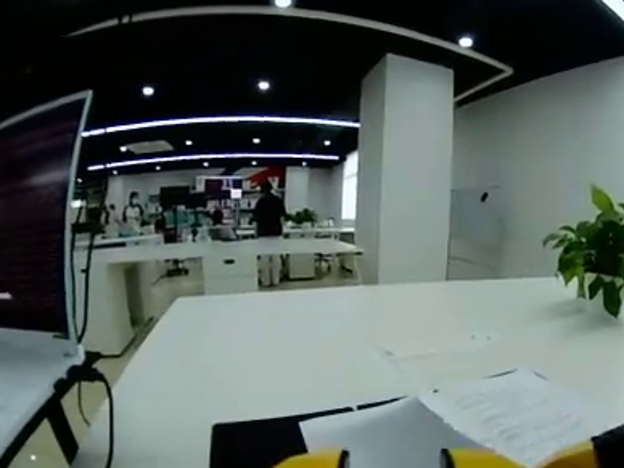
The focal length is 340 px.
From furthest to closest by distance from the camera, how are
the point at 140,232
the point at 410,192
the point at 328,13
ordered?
1. the point at 140,232
2. the point at 410,192
3. the point at 328,13

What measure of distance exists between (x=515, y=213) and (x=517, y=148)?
0.688 m

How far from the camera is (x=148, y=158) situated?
6.320 metres

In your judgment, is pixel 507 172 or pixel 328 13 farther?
pixel 507 172

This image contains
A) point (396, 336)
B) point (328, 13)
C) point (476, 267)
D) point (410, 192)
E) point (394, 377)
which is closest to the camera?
point (394, 377)

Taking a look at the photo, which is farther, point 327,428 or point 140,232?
point 140,232

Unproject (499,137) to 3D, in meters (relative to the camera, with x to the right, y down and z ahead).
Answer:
(1.944, -1.137, 3.180)

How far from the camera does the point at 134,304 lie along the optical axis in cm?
289.3

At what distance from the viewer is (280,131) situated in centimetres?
629.4

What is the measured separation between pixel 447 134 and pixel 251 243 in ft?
6.736

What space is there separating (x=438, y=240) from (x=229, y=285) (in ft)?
6.301

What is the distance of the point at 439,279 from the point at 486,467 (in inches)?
126.93

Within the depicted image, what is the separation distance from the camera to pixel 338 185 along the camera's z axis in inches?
246.14

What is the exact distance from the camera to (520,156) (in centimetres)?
285.0

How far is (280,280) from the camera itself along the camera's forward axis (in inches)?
195.23

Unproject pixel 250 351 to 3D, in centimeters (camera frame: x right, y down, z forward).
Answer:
(-12.1, 20.9, 59.2)

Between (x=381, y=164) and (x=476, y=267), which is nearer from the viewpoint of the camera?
(x=381, y=164)

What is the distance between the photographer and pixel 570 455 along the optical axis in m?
0.084

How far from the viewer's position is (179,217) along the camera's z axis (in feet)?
17.394

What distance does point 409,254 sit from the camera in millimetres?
2948

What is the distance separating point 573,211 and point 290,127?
504.7 cm

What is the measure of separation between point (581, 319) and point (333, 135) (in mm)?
5917

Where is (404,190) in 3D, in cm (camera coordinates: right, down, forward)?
(79.7, -39.6, 289.6)
